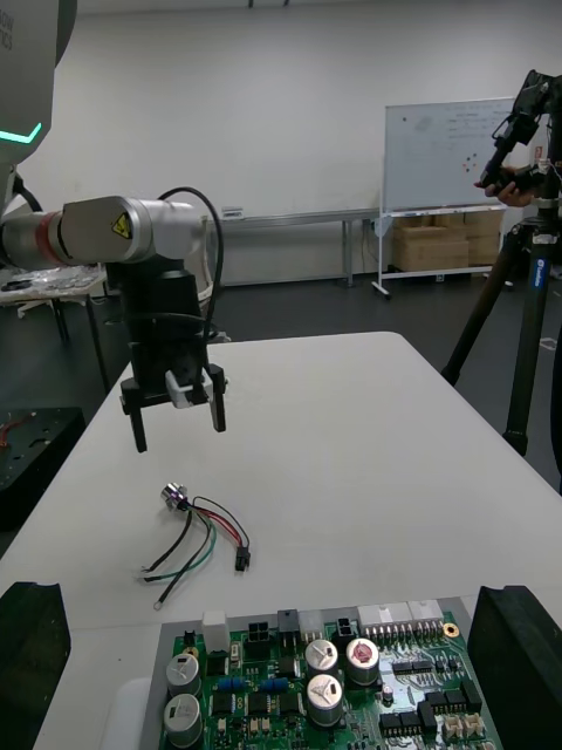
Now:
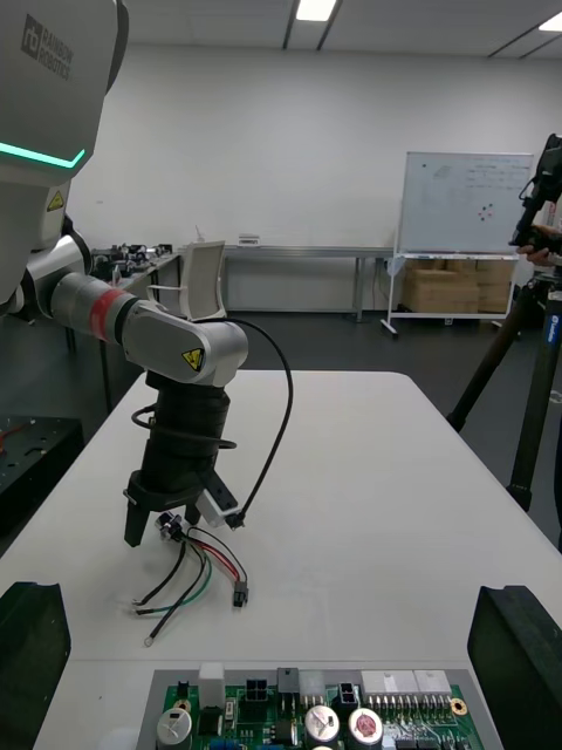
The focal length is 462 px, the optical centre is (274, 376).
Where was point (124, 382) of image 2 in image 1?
[118, 364]
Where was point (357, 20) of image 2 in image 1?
out of view
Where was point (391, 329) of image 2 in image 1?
[383, 291]
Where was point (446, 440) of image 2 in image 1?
[440, 392]
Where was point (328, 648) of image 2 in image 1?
[333, 596]
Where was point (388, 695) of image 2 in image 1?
[383, 625]
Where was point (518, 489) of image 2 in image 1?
[514, 435]
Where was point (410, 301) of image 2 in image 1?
[400, 261]
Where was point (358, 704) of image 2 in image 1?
[356, 636]
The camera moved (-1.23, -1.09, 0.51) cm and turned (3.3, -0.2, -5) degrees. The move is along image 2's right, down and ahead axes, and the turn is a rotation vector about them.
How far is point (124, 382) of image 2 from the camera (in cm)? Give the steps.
Match in image 1: (118, 364)
Lens distortion: small
Without the rotation = (118, 364) rotated by (-3.3, 0.2, 5) degrees = (120, 377)
Parallax in y = 377 - 382 = -5 px, too small to triangulate
Estimated depth ~ 312.3 cm
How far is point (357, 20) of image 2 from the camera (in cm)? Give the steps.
Match in image 1: out of view, so can't triangulate
Estimated depth ~ 397.5 cm
